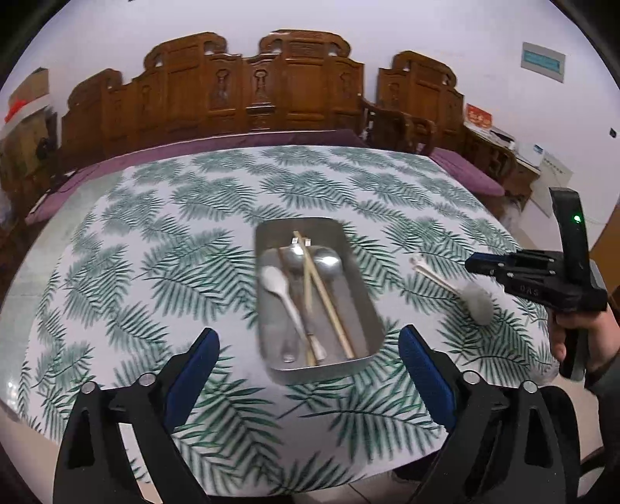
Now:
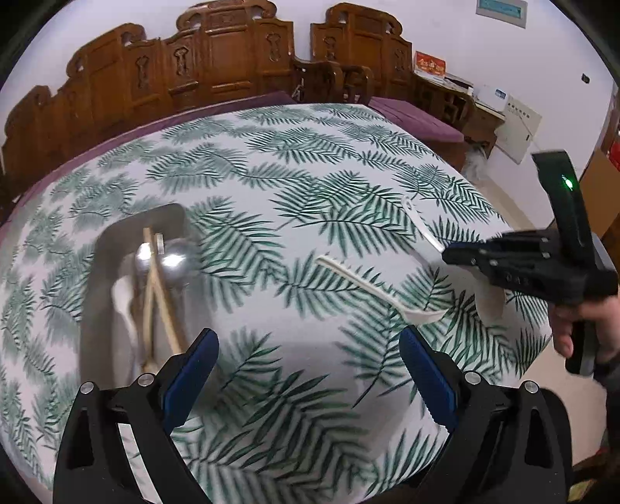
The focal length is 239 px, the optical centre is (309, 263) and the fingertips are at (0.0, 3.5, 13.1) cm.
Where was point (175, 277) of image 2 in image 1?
[329, 273]
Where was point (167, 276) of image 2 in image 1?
[325, 272]
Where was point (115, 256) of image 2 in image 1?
[259, 249]
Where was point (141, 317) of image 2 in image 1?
[301, 300]
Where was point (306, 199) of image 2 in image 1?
[406, 234]
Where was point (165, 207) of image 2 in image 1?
[316, 219]
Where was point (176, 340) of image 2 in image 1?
[339, 322]
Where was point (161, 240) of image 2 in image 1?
[308, 244]
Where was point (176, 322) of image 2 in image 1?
[336, 308]
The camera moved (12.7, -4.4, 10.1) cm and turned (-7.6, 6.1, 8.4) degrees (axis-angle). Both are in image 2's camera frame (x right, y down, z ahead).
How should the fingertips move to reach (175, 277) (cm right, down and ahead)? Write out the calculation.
In image 1: (329, 273)
Lens distortion: too large to triangulate
Depth by eye ≈ 21.7 cm
Right of the camera ≈ -13.7 cm
Down from the camera ≈ 1.4 cm
From the fingertips = (right, down, depth) - fingertips = (-13.7, 1.4, 21.7) - (0.0, 3.5, 13.1) = (-13.7, -2.1, 8.6) cm
Between the fingers? no
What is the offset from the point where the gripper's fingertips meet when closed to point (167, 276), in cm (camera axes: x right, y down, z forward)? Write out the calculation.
In image 1: (325, 272)
Lens distortion: too large to triangulate
Depth by eye ≈ 21.3 cm
Right of the camera ≈ -14.6 cm
Down from the camera ≈ 1.3 cm
From the fingertips = (right, down, depth) - fingertips = (-14.6, 1.3, 21.3) - (0.0, 3.5, 13.1) = (-14.6, -2.2, 8.2) cm
Between the fingers? no
